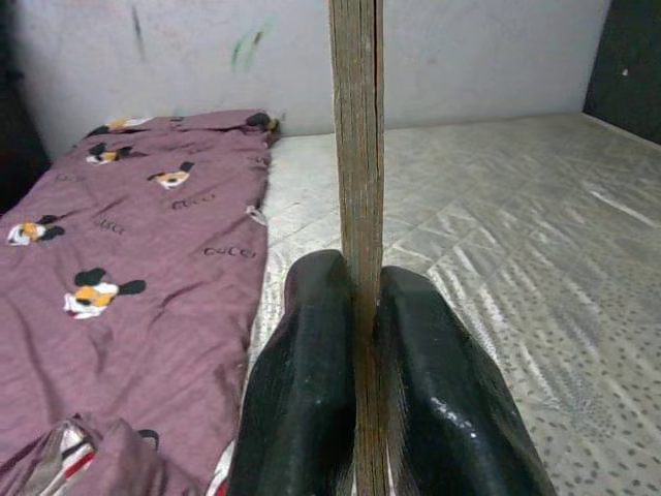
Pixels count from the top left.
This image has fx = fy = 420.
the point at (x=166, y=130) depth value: 1.250 m.
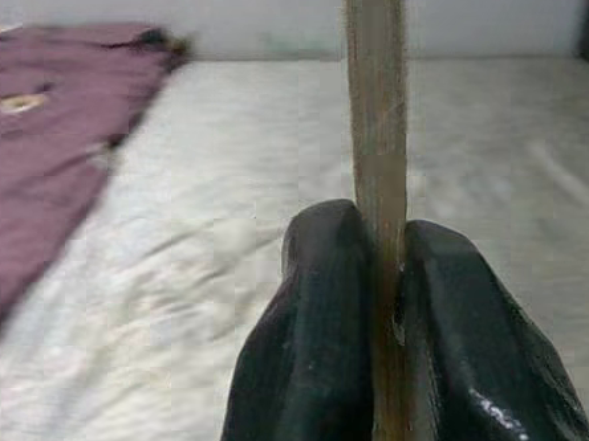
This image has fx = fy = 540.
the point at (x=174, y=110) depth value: 1.144 m.
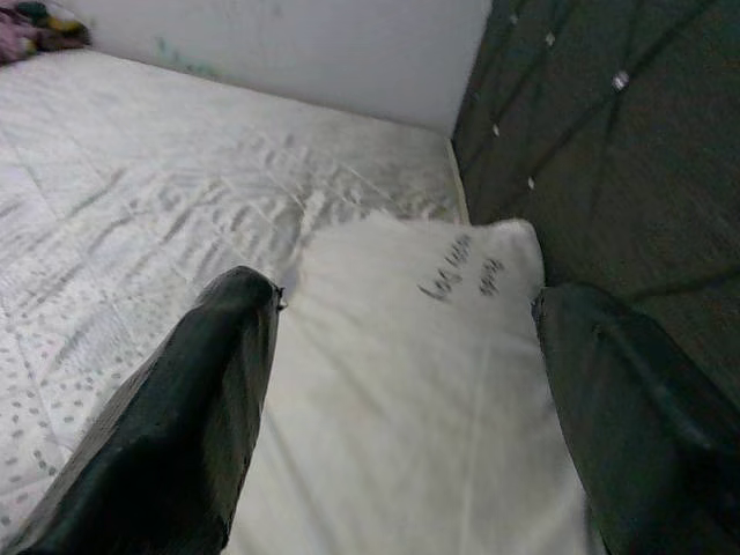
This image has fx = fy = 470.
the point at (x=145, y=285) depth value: 0.608 m.
